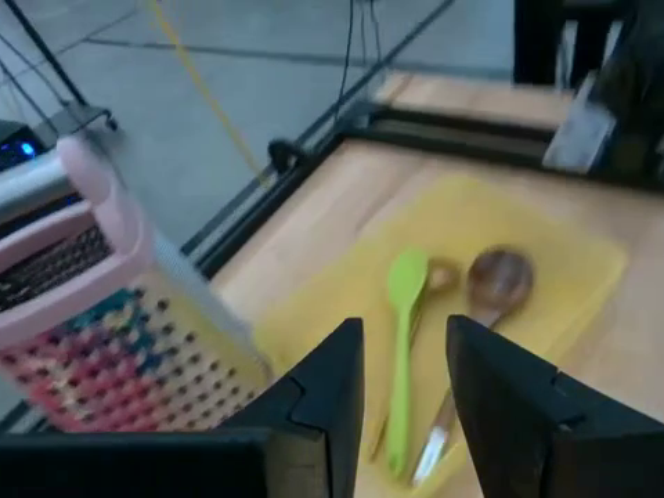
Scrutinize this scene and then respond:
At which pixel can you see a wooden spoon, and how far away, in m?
(497,277), 0.394 m

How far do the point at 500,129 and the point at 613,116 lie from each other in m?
0.15

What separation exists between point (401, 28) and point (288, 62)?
76.6 centimetres

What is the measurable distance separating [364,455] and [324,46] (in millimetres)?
2947

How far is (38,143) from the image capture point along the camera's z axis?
6.836ft

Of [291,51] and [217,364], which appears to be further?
[291,51]

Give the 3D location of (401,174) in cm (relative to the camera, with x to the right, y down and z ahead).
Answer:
(9.1, -9.5, 57.4)

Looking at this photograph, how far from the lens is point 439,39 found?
2.62 metres

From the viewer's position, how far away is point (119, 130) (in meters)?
2.84

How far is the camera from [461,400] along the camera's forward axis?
0.09 metres

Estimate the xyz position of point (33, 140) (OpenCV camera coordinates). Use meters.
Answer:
(-1.316, -0.481, 2.052)

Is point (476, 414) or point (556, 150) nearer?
point (476, 414)

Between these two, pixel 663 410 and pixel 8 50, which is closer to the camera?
pixel 663 410

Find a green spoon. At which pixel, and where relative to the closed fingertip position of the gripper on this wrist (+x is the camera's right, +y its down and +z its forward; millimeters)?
(400, 339), offset (44, 60, 287)

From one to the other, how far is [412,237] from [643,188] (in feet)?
0.82

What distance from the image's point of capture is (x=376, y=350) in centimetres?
40.2

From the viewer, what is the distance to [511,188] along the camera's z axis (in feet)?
1.67

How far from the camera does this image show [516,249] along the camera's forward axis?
41.7cm

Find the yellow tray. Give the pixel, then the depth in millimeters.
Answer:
[577,270], 398 millimeters

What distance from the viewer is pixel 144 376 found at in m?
0.29
